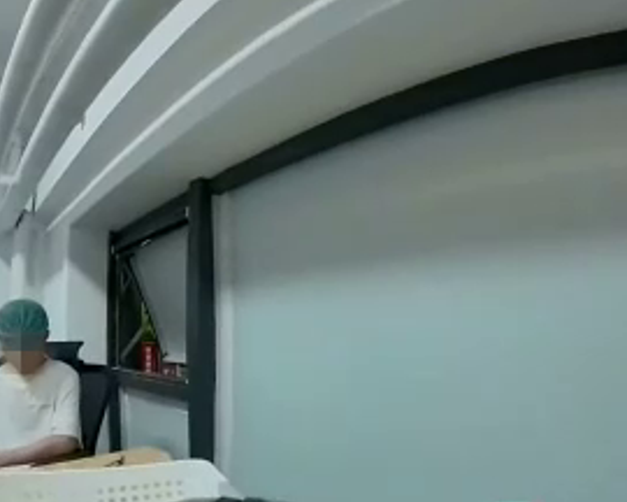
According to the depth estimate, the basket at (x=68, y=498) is 29.7 cm from the camera.
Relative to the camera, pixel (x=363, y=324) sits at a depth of 103.0 cm.
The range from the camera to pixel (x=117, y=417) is 182.7 cm.
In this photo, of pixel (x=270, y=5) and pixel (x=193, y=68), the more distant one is pixel (x=193, y=68).
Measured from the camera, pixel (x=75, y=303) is 175.0 cm away.
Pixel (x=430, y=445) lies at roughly 84.0 cm from the camera.
